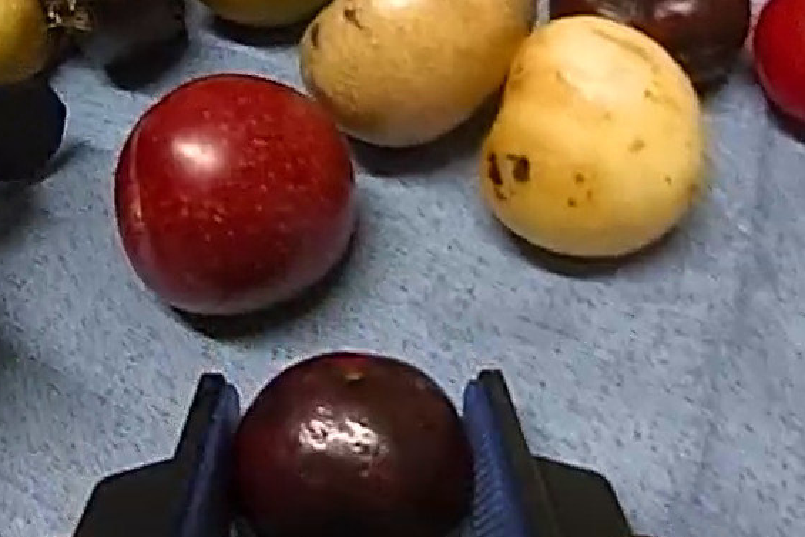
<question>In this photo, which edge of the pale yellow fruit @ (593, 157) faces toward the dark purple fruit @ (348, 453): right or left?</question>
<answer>Left.</answer>
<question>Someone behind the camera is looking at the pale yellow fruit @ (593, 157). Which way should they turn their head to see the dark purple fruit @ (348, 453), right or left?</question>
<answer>Left.</answer>
